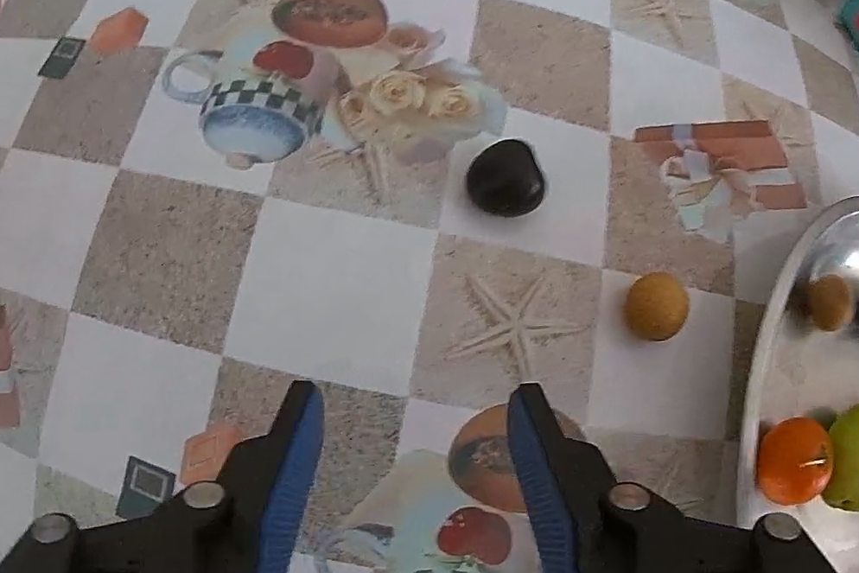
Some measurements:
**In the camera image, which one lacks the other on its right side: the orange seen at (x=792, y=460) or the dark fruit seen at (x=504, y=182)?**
The orange

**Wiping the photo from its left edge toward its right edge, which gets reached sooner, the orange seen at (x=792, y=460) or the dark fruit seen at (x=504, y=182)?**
The dark fruit

